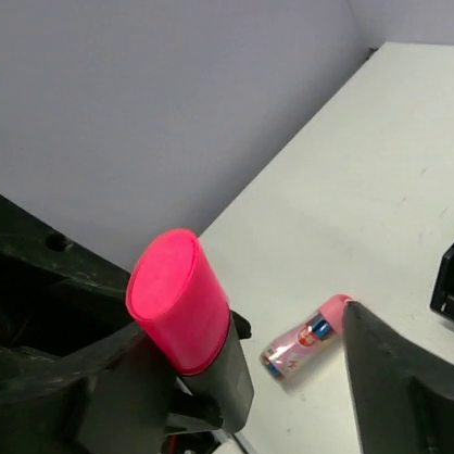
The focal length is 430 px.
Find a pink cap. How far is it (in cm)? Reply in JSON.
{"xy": [176, 298], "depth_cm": 9.6}
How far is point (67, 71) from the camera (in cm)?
60.7
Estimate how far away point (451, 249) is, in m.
0.425
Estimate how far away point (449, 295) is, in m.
0.435
